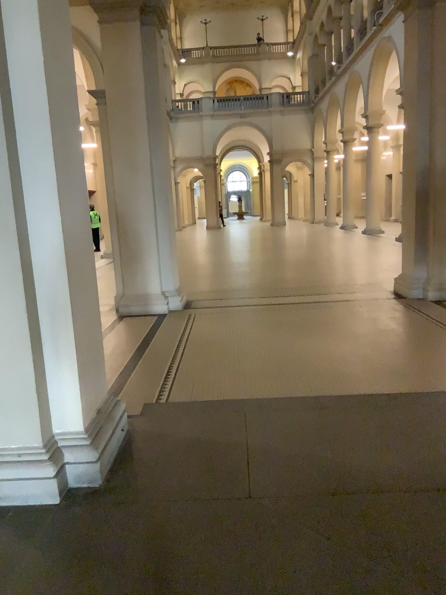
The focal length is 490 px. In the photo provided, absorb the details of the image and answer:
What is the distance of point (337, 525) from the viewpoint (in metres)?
2.29

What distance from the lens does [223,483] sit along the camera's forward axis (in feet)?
8.84

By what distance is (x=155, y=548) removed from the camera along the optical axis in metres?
2.20

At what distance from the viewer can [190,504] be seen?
2514mm

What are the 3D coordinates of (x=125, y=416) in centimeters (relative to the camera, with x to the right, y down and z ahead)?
(-70, 90, 356)

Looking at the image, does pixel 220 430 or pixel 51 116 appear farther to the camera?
pixel 220 430

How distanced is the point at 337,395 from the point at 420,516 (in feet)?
5.05

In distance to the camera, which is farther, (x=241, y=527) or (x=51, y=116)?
(x=51, y=116)

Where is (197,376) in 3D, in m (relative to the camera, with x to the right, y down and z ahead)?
(-0.22, 0.76, 4.41)

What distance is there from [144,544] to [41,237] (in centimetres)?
156

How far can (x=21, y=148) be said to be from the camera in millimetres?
2406

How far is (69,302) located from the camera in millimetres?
2738

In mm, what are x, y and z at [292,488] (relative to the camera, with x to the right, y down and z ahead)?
(374, 1042, 2611)

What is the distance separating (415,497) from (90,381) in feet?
6.20

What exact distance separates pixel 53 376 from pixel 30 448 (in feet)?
1.30

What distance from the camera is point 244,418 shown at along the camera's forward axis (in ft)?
11.5

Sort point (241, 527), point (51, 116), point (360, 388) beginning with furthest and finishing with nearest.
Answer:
point (360, 388)
point (51, 116)
point (241, 527)

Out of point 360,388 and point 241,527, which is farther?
point 360,388

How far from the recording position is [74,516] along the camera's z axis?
8.14 feet

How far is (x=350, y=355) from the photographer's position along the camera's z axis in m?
4.60

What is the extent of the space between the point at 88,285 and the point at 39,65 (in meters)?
1.21

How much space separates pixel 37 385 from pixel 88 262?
2.52 feet

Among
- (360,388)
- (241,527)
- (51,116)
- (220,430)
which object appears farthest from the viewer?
(360,388)
